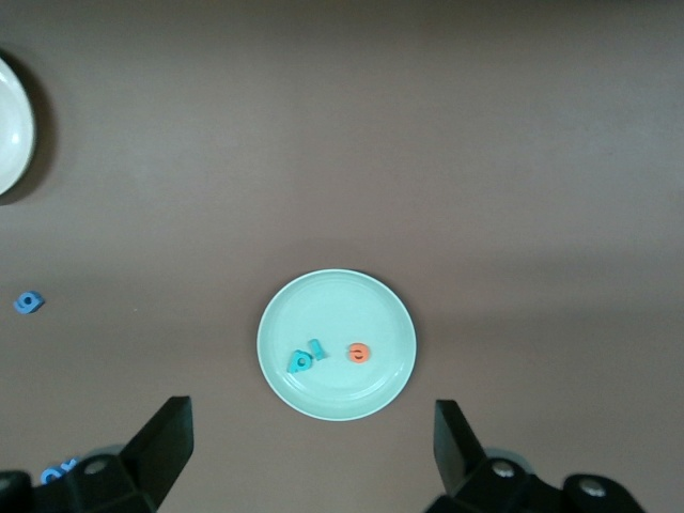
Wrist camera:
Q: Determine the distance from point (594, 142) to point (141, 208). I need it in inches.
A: 22.2 in
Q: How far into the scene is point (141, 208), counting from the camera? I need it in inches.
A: 20.9 in
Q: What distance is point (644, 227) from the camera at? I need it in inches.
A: 19.6 in
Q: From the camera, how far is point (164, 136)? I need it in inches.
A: 20.3 in
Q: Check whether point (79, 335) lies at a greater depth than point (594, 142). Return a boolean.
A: True
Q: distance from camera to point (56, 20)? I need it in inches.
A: 19.8 in
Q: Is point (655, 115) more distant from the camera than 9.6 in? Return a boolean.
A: True
